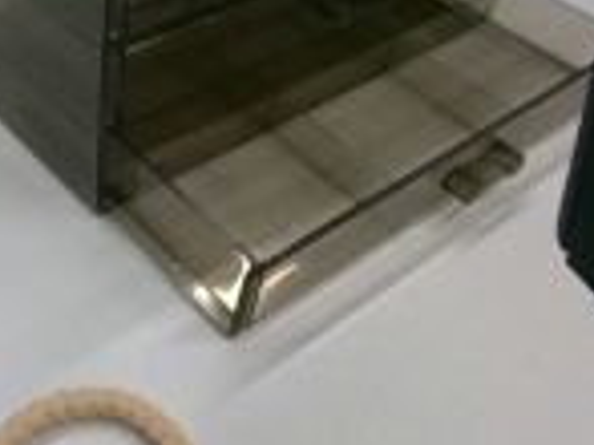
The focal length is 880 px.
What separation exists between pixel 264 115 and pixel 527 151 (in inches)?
4.21

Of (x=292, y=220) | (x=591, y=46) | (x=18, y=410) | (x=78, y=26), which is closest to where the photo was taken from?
(x=18, y=410)

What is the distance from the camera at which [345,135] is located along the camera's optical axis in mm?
360

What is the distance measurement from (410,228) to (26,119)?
14.4 centimetres

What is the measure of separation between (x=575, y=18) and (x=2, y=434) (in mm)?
297

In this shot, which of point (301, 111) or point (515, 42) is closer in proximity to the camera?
point (301, 111)

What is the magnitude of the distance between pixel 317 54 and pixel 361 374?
0.128 m

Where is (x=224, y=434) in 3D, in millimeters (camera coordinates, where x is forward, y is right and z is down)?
(255, -21, 59)

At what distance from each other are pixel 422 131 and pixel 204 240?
0.432ft

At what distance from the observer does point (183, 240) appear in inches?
11.04

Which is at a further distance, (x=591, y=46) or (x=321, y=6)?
(x=591, y=46)

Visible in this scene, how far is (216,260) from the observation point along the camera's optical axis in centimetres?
27.1

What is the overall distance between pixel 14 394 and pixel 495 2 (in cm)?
29.0

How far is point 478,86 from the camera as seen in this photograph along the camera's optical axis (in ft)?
1.304

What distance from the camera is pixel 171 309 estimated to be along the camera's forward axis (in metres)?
0.282

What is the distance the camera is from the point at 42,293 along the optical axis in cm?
27.5

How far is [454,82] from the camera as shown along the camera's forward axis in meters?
0.398

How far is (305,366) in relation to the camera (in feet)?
0.911

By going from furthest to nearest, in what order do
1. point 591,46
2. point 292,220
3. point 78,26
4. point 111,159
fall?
point 591,46, point 292,220, point 111,159, point 78,26

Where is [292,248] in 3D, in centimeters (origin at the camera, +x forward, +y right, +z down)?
(26.8, -0.2, 0.7)

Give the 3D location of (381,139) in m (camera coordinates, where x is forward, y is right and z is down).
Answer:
(0.361, 0.032, -0.033)

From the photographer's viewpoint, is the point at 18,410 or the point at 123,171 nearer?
the point at 18,410

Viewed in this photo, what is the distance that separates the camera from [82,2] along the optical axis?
25.3 centimetres
